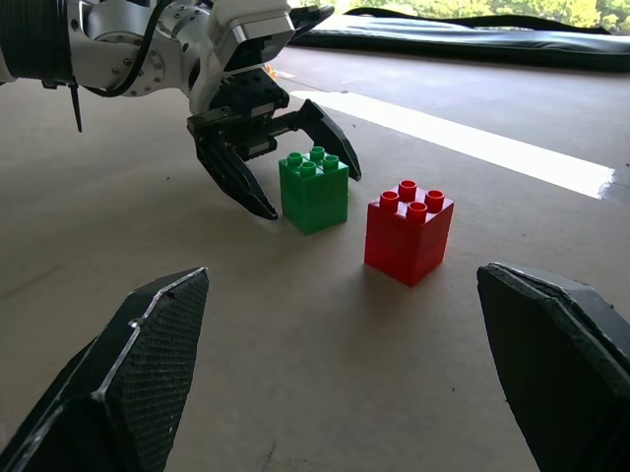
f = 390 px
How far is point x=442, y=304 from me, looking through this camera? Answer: 0.185 m
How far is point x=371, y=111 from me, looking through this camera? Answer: 0.407 m
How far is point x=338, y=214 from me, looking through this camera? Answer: 0.242 m
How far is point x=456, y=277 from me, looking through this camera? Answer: 0.200 m
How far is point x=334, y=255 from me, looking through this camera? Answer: 0.219 m
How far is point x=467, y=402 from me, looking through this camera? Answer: 0.142 m
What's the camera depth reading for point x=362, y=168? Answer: 0.301 m
